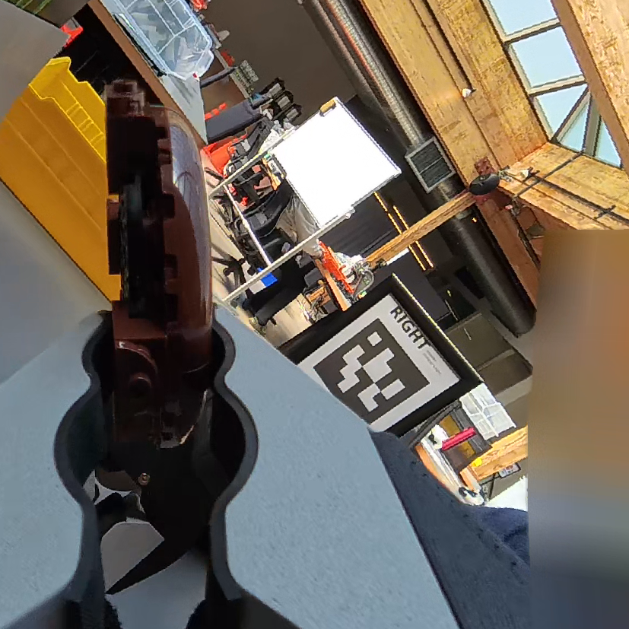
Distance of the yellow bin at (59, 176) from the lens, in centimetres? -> 61.4 cm
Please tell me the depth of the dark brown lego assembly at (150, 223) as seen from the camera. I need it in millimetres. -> 113 mm
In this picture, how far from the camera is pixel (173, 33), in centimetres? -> 205.0 cm
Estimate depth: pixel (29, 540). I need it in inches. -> 2.7 in
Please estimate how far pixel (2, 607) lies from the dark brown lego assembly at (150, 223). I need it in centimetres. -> 7.3 cm
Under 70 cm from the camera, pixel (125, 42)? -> no
